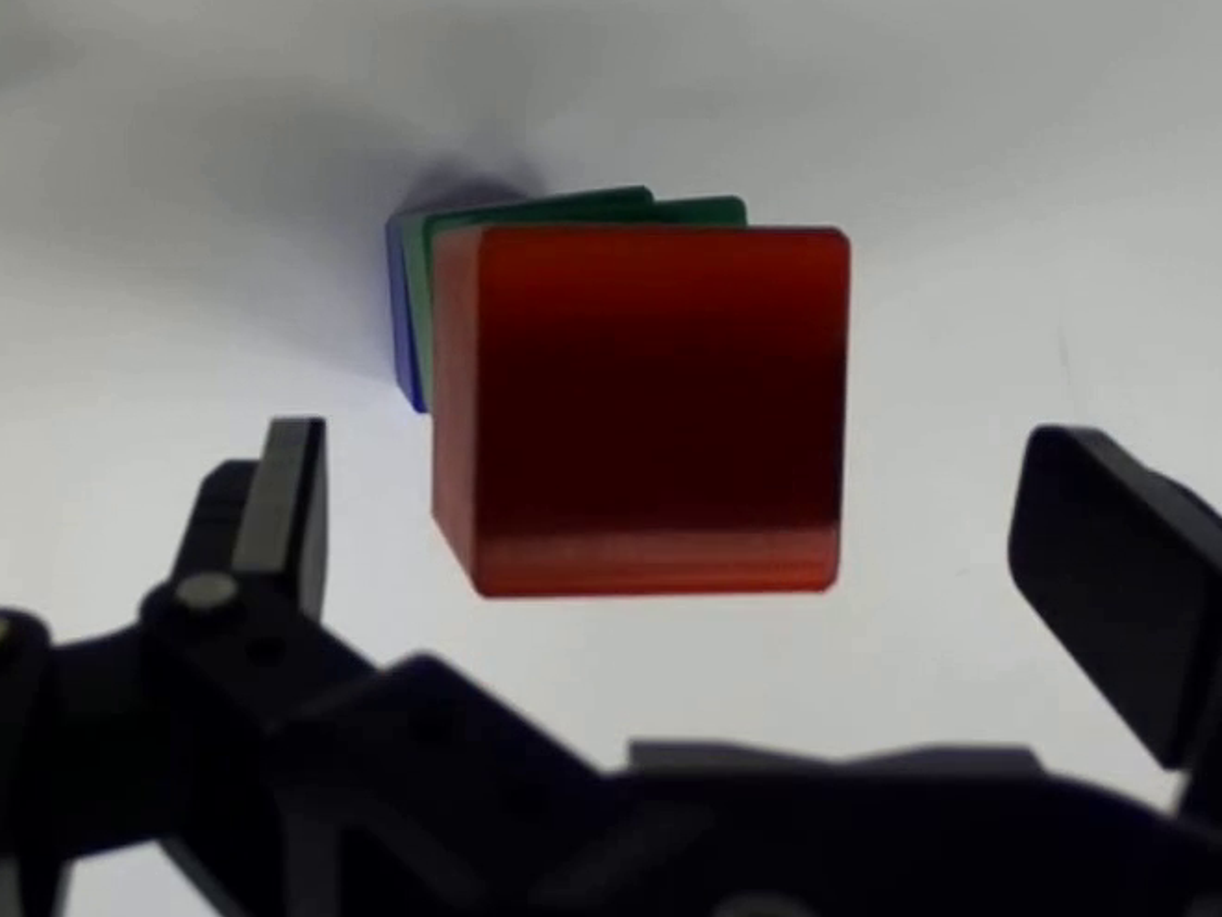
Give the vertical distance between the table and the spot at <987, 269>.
It's 0.000 meters up.
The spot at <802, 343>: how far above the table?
Its height is 0.183 meters.
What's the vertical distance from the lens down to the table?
It's 0.374 meters up.
